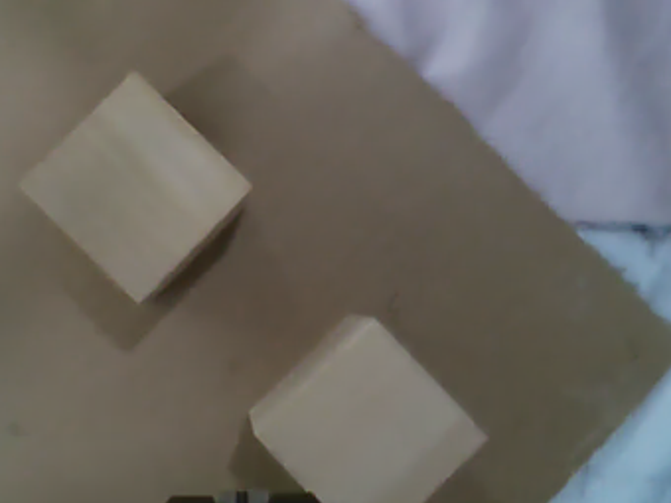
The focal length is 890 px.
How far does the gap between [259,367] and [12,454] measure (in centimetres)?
10.9

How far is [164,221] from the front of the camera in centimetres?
31.5

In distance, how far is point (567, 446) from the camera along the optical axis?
394mm

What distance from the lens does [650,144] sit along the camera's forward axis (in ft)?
1.339

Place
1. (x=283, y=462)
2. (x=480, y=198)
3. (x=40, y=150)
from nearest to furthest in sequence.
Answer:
(x=283, y=462) → (x=40, y=150) → (x=480, y=198)

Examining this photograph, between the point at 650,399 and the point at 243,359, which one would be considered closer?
the point at 243,359

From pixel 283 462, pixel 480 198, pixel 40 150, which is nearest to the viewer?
pixel 283 462

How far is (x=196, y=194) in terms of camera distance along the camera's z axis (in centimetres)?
31.7

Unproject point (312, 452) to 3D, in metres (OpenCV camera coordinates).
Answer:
(-0.008, 0.072, 0.317)

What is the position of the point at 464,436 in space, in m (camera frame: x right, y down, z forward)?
(0.046, 0.066, 0.324)

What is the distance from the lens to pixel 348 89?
0.389 m

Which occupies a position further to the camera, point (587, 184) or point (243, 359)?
point (587, 184)

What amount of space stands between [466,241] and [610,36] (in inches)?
4.41

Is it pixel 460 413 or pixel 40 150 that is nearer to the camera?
pixel 460 413

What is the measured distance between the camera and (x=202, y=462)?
0.371m

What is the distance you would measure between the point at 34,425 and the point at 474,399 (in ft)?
0.614

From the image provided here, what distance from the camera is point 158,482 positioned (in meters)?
0.369

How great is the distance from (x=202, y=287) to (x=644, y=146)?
8.02 inches

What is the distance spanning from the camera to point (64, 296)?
367 mm

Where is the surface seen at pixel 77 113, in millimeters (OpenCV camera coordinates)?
(-109, -59, 372)

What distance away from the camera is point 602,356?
39.9 centimetres

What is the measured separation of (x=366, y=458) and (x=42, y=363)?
14.4cm

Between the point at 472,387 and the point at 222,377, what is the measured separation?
4.24 inches
